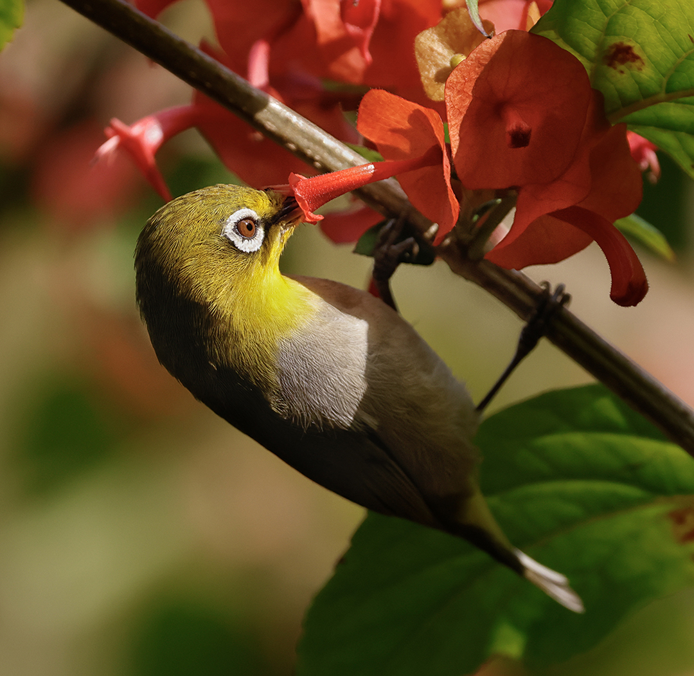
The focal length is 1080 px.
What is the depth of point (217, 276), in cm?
16.7
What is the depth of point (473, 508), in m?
0.19
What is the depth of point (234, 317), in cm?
17.1
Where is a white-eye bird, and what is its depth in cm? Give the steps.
Location: (315, 370)
Edge pixels: (149, 220), (579, 609)
Apparent size = sqrt((579 - 149)**2 + (609 - 220)**2) = 580 px
True size ~ 9.5 cm
Distance from the camera = focal length * true size / apparent size = 1080 * 9.5 / 580 = 17.7 cm
